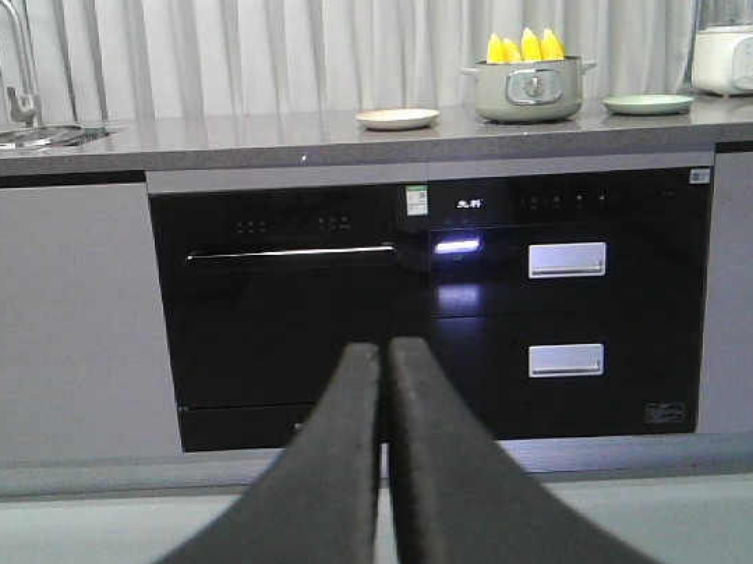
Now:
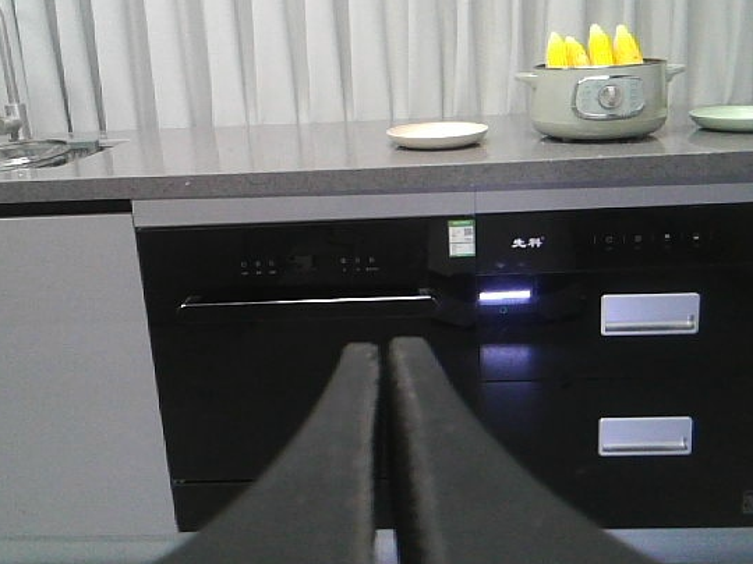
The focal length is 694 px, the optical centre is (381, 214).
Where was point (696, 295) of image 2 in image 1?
[603, 244]
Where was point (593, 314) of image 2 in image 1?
[522, 261]
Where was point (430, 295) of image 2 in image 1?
[391, 247]
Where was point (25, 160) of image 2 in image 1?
[47, 142]
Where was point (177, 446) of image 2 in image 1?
[183, 378]
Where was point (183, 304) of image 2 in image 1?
[189, 257]
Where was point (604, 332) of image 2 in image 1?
[531, 275]
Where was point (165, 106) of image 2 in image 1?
[160, 98]
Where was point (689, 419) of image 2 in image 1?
[600, 346]
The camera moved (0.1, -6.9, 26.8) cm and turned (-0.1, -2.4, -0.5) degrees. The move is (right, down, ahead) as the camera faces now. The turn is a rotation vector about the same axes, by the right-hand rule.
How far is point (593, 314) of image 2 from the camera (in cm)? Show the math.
Same point in image 1: (522, 261)
Lens distortion: small
With the camera's turn undone = (522, 261) rotated by (0.1, 2.4, 0.5) degrees = (552, 262)
Parallax in y = 262 − 314 = -52 px
Pixels from centre = 262 − 214 = 48 px
Depth = (focal length × move down − pixels from centre × move ahead) / parallax = (694 × (-6.9) − 48 × 26.8) / (-52) = (-4788.6 − 1286.4) / (-52) = -6075 / (-52) = 116.8 cm
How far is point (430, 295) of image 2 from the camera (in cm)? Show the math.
Same point in image 1: (391, 247)
Lens distortion: small
With the camera's turn undone = (391, 247) rotated by (0.1, 2.4, 0.5) degrees = (420, 246)
Parallax in y = 246 − 295 = -49 px
Pixels from centre = 246 − 214 = 32 px
Depth = (focal length × move down − pixels from centre × move ahead) / parallax = (694 × (-6.9) − 32 × 26.8) / (-49) = (-4788.6 − 857.6) / (-49) = -5646.2 / (-49) = 115.2 cm
